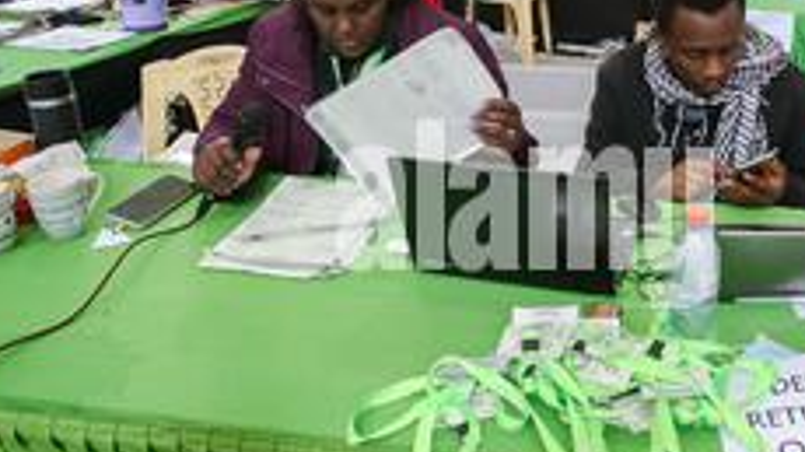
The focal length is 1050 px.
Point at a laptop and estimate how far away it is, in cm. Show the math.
Location: (512, 226)
Edge pixels: (397, 201), (631, 250)
Size in the image = sqrt((631 - 397)^2 + (250 - 201)^2) = 239 px
Physical size: about 33.1 cm
Distance = focal length * physical size / size in the image = 1050 * 33.1 / 239 = 145.4 cm
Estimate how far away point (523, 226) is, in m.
1.450
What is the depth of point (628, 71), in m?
2.036
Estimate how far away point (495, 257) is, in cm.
150.2
